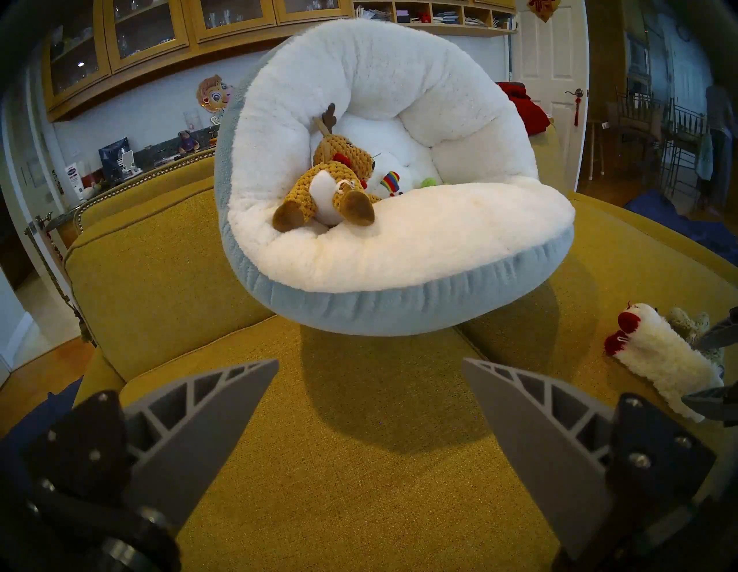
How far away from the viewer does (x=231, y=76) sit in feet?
4.715

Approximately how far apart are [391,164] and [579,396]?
487mm

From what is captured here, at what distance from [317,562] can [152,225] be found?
0.554 meters

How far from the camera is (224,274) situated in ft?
1.596

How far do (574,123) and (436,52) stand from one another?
2.377m

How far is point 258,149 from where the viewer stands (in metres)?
0.263

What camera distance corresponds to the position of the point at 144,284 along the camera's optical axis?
456 mm

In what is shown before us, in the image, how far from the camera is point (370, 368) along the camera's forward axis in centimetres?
35.0

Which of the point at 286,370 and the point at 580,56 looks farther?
the point at 580,56

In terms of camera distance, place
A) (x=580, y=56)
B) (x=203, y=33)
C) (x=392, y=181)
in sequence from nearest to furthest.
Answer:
1. (x=392, y=181)
2. (x=203, y=33)
3. (x=580, y=56)

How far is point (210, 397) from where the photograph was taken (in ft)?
0.240

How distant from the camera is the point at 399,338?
38.3 cm

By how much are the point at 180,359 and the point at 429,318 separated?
461 millimetres

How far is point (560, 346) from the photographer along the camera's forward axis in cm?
34.3

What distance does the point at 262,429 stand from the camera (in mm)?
304

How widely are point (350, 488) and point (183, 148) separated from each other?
1919mm

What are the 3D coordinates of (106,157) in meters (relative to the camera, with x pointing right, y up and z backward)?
(-1.470, 0.723, -1.254)

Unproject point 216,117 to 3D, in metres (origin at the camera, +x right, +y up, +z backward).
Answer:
(-0.919, 1.023, -1.522)

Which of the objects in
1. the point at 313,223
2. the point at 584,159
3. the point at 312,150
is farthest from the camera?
the point at 584,159

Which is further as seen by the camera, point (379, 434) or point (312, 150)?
point (312, 150)

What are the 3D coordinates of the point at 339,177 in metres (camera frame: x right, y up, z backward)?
(-0.027, 0.102, -0.255)

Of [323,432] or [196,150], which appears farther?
[196,150]

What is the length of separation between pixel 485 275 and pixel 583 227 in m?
0.493
